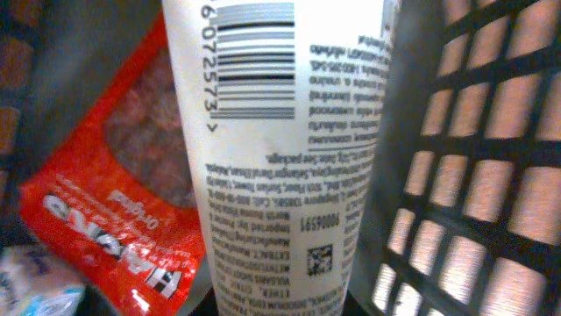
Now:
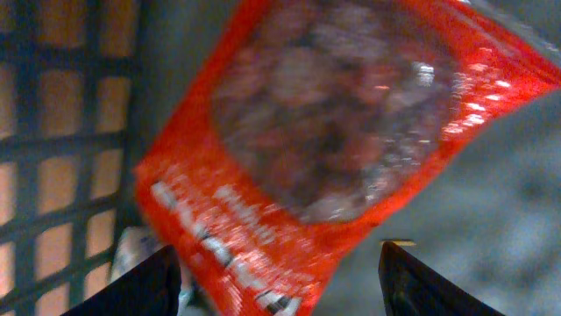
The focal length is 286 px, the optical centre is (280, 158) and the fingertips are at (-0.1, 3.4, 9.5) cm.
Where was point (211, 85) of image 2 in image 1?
[104, 115]
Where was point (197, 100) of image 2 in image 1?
[92, 126]
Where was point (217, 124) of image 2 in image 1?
[110, 143]
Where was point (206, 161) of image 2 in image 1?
[99, 172]
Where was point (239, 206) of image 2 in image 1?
[129, 204]
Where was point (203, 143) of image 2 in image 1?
[97, 158]
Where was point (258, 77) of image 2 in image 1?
[143, 109]
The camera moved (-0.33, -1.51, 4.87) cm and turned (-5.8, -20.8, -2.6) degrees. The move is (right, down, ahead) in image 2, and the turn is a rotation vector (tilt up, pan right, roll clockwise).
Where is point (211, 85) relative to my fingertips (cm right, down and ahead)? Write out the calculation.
In image 1: (104, 115)
Lens distortion: small, but the point shifts too little to triangulate reliably
Estimated depth ≈ 14.7 cm
Right of the camera = (x - centre x) × depth / focal length = (211 - 280) × 14.7 / 286 = -3.5 cm
Down from the camera = (y - centre y) × depth / focal length = (85 - 158) × 14.7 / 286 = -3.8 cm
From the fingertips = (right, down, depth) - fingertips = (-3.5, -3.8, 14.7) - (-0.1, 3.4, 9.5) = (-3.4, -7.2, 5.2) cm
Would closing now pinch that exact spot? no
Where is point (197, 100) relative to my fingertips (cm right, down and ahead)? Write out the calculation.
In image 1: (92, 126)
Lens distortion: small, but the point shifts too little to triangulate reliably
Estimated depth ≈ 14.9 cm
Right of the camera = (x - centre x) × depth / focal length = (197 - 280) × 14.9 / 286 = -4.3 cm
Down from the camera = (y - centre y) × depth / focal length = (100 - 158) × 14.9 / 286 = -3.0 cm
From the fingertips = (right, down, depth) - fingertips = (-4.3, -3.0, 14.9) - (-0.1, 3.4, 9.5) = (-4.2, -6.4, 5.4) cm
Would closing now pinch that exact spot? no
